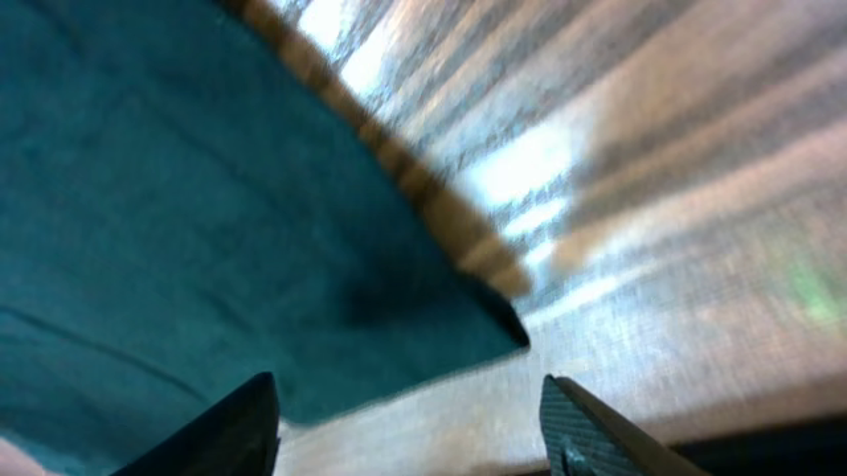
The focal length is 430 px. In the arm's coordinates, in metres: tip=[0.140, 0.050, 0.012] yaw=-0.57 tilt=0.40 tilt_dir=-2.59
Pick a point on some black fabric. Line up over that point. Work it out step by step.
Black fabric: pixel (221, 255)
Where the gripper would land: (436, 303)
Error right in the image ~ -0.058 m
Error up in the image ~ 0.008 m
Image right, in the arm's axes = (cos(yaw), sin(yaw)) = (cos(-0.57), sin(-0.57)) = (0.842, -0.540)
Image up, in the arm's axes = (-sin(yaw), cos(yaw)) = (0.540, 0.842)
Move = error right * image right + error up * image up = -0.058 * (0.842, -0.540) + 0.008 * (0.540, 0.842) = (-0.045, 0.038) m
Goal = tip + move = (0.140, 0.050) + (-0.045, 0.038) = (0.095, 0.088) m
Length of the move = sqrt((-0.045)**2 + 0.038**2) = 0.059 m
Lined up before moving (within 0.02 m)? 0.059 >= 0.02, so no
